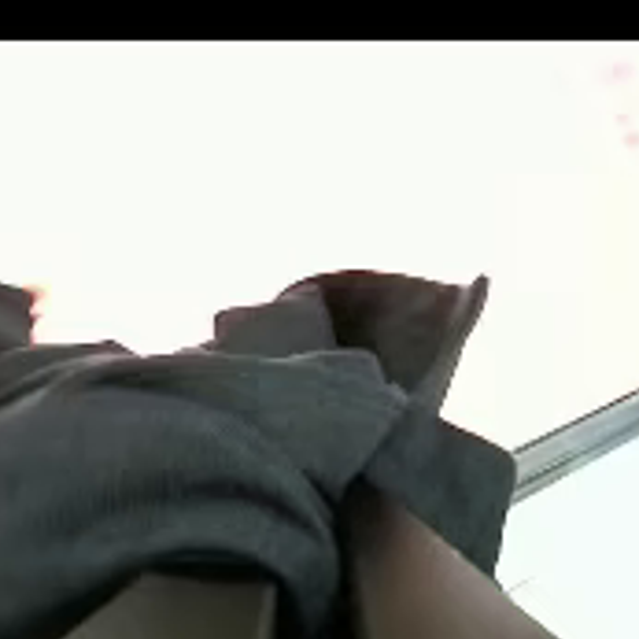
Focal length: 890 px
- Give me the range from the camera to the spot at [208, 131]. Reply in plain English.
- Roughly 47.7 centimeters from the viewpoint.
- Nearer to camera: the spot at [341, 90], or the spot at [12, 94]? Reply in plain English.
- Closer: the spot at [12, 94]
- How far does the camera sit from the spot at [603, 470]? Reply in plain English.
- About 51.9 centimeters from the camera.
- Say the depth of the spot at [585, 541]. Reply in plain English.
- Close to 50.5 centimeters.
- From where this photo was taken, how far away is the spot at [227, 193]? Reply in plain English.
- 47.2 centimeters, roughly.
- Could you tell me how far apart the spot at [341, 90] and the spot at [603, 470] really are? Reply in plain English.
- My estimate is 26.7 centimeters.
